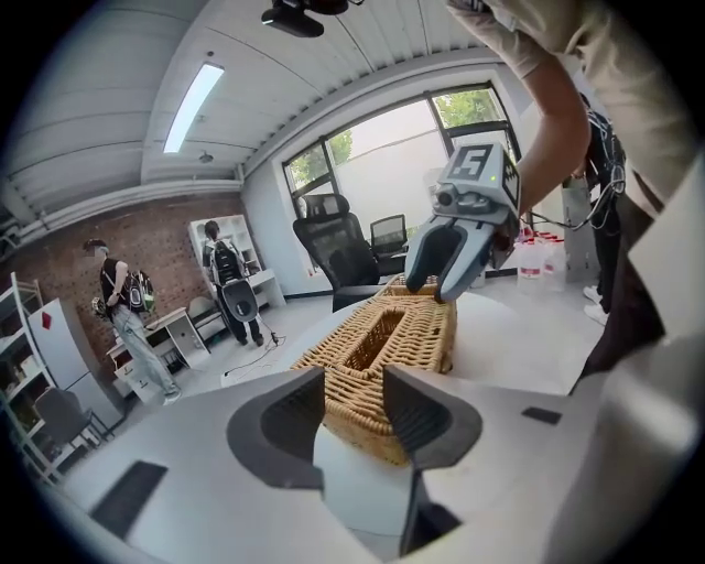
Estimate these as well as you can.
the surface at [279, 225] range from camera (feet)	9.2
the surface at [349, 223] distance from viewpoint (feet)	3.6
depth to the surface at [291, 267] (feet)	10.1
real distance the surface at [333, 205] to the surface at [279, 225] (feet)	7.4
